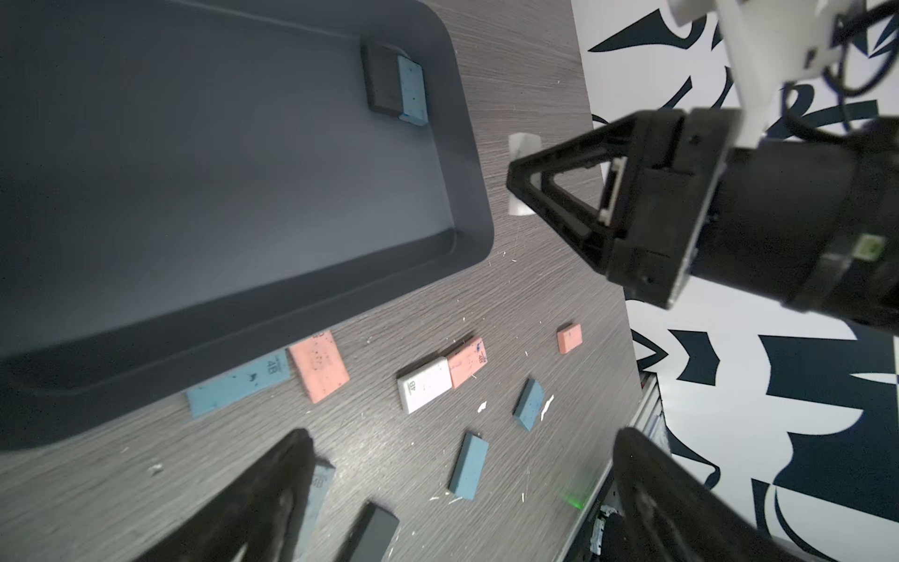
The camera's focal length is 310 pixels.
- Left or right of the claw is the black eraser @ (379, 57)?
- left
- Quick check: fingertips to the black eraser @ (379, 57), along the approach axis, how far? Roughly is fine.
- 8 in
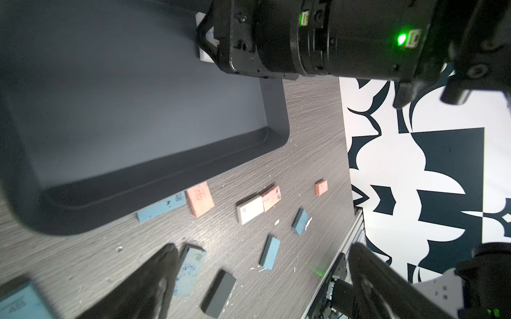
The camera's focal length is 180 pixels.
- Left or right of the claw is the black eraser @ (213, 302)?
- left
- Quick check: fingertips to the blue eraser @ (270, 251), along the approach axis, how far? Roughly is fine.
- 5 in
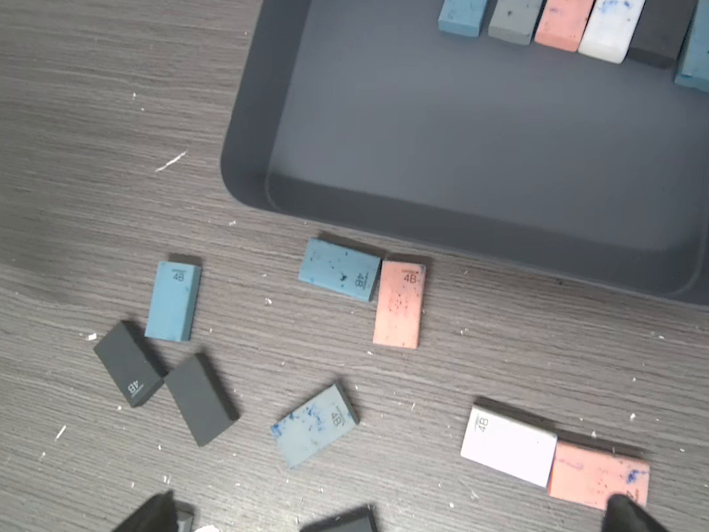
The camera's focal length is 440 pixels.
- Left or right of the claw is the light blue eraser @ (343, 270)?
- left
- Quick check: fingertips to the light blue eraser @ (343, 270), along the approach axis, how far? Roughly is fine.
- 6 in
